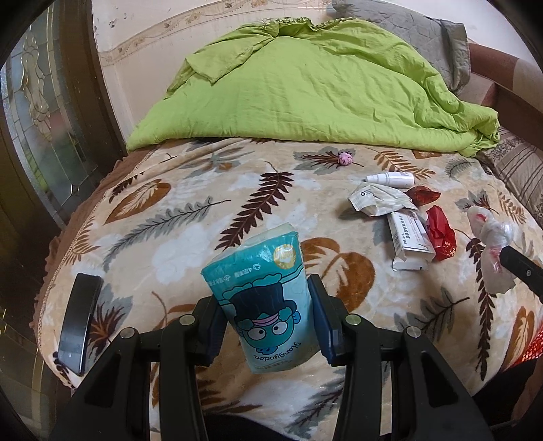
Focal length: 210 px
**Question:** Work out how far pixel (367, 322) is from the camera's viewpoint. [centimeters]
**Answer:** 7.3 centimeters.

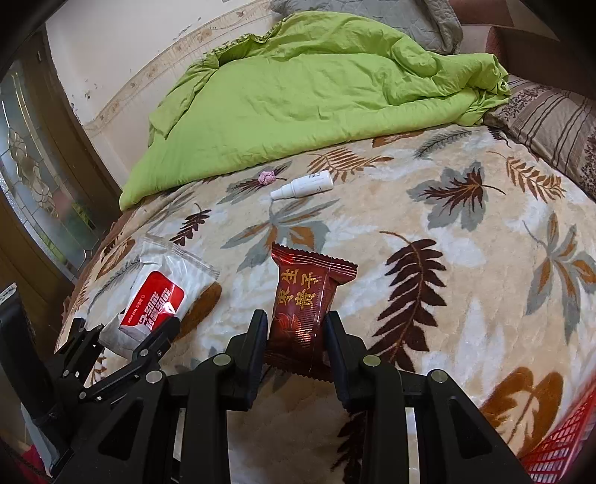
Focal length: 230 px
**Question:** Work out how far pixel (250, 315) is from the camera's viewpoint. [centimeters]
**Answer:** 21.7 centimeters.

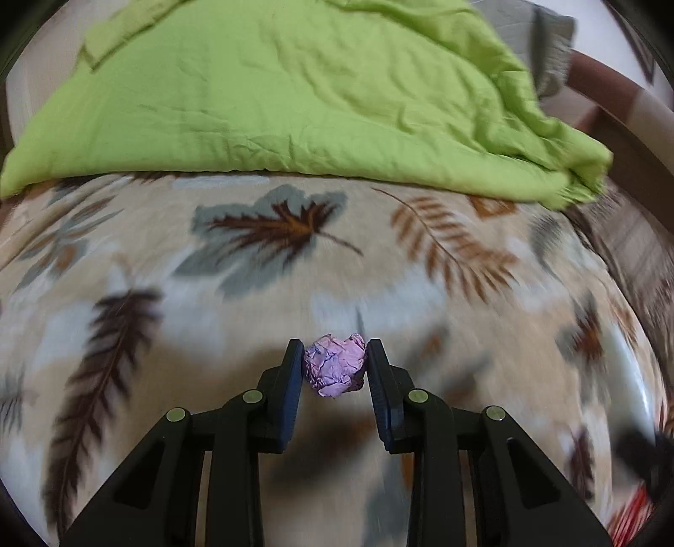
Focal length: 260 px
**Question:** Work out how far pixel (201, 144) is from the camera's viewpoint. [centimeters]
**Answer:** 22.6 centimeters.

